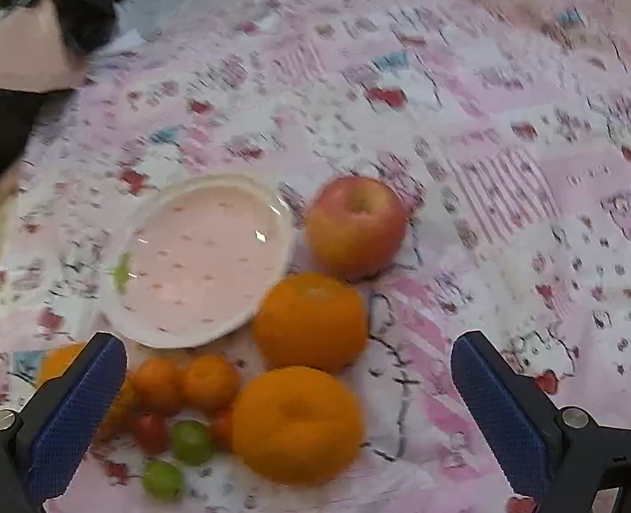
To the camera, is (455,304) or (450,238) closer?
(455,304)

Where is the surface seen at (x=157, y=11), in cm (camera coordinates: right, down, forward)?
(-44.1, -68.5, 89.4)

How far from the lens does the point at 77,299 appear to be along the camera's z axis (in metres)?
0.363

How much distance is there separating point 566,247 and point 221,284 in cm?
30.7

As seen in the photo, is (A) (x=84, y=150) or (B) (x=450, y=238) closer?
(B) (x=450, y=238)

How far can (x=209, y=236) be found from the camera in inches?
15.46

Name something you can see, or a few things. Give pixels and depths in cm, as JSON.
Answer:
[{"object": "red apple", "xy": [355, 224], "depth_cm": 29.4}, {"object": "pink bowl", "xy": [202, 259], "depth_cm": 37.9}, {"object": "pink patterned bedspread", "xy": [528, 117], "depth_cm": 37.5}]

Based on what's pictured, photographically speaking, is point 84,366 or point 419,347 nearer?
point 84,366

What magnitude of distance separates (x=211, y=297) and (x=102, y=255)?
155mm

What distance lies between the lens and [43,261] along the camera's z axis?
40.7 centimetres

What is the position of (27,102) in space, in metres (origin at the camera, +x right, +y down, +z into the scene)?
(-0.483, -0.250, 0.495)

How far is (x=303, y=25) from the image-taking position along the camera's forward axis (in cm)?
58.3

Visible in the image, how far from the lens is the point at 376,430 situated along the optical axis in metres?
0.254

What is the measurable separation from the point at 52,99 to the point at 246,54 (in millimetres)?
384

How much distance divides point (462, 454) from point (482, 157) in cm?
26.8

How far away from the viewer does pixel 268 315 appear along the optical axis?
270mm

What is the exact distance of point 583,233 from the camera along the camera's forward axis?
0.286 m

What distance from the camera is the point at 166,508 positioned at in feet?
0.778
